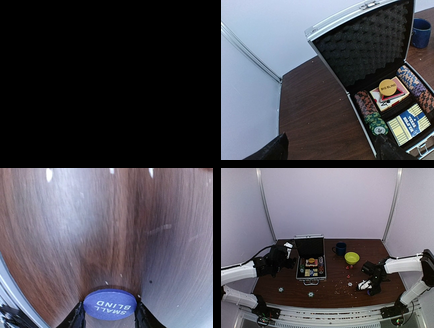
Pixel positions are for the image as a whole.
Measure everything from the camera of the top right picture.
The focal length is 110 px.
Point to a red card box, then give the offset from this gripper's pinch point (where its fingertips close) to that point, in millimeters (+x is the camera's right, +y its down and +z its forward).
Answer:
[377, 98], offset (121, -14, 179)

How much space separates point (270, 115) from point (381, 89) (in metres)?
0.473

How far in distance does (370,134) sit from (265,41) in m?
0.553

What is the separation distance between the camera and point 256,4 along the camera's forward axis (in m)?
0.314

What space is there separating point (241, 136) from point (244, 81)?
0.756ft

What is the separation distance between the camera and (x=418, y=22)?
288mm

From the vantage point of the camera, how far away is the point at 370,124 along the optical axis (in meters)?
0.236

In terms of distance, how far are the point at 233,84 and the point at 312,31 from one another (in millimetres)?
409

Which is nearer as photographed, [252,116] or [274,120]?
[252,116]

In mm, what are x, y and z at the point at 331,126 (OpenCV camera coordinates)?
(3, 125, 312)

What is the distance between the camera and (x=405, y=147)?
175mm

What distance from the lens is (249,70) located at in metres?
0.439

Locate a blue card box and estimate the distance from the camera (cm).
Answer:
[409, 124], 19.9 cm

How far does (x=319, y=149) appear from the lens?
28.3 centimetres

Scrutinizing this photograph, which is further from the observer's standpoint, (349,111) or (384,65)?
(349,111)

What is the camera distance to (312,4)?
0.374 m

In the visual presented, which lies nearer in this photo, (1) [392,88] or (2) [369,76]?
(1) [392,88]

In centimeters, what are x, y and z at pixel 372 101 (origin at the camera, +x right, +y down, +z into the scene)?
(10.9, 4.7, 27.5)

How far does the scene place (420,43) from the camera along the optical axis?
288 mm

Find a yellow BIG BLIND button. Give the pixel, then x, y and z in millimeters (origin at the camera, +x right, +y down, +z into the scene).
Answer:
(387, 87), at (145, 11, 259)
